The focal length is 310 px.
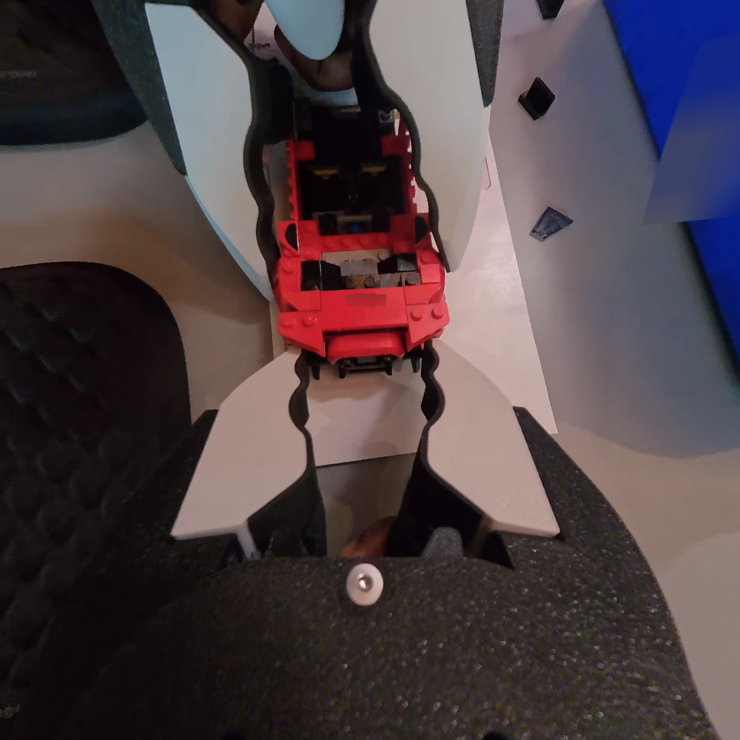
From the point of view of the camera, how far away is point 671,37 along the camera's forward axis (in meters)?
0.154

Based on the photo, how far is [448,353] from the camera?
11.6 cm

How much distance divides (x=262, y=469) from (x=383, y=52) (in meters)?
0.120

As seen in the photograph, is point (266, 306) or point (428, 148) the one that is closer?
point (428, 148)

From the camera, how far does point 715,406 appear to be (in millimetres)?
155

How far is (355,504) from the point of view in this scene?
14.3cm

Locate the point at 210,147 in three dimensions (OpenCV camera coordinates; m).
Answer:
(-0.054, -0.075, 0.104)

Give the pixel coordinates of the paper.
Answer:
(480, 360)

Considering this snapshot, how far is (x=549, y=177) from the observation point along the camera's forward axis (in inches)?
6.73

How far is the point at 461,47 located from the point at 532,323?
0.113m

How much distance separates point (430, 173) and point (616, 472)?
15.8 cm

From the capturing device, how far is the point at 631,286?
0.163 metres

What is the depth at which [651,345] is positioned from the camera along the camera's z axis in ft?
0.521

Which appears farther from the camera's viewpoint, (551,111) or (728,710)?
(551,111)

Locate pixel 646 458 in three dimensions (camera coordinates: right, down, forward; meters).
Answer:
(0.134, 0.043, 0.150)

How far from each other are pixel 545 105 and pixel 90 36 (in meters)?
0.237

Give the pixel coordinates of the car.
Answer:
(364, 316)

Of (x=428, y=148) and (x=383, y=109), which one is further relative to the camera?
(x=383, y=109)

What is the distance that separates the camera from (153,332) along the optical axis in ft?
0.458
